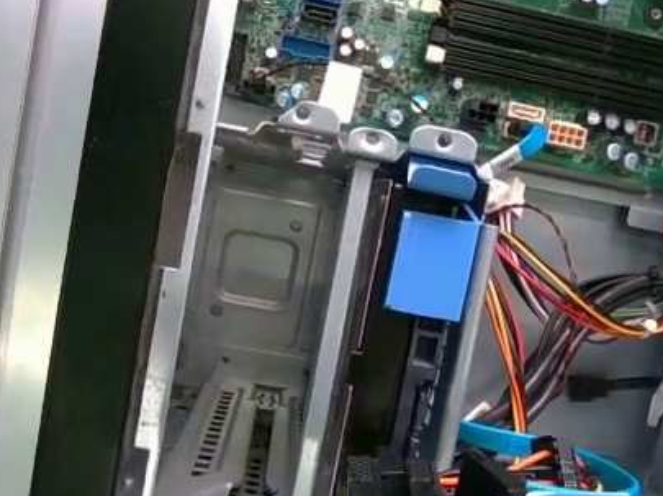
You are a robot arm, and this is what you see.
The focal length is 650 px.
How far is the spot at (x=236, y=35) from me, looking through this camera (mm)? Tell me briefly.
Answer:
That's 289mm.
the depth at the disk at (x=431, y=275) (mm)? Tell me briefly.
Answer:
Looks like 166mm.
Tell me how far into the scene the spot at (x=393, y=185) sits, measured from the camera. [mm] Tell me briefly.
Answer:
The depth is 168mm.
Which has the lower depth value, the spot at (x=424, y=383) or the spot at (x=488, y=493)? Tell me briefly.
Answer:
The spot at (x=488, y=493) is closer.
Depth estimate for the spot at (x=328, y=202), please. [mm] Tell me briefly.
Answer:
It's about 315mm away.
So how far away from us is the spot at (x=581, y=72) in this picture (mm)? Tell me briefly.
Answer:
That's 295mm.
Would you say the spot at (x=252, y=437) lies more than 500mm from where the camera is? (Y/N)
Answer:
N
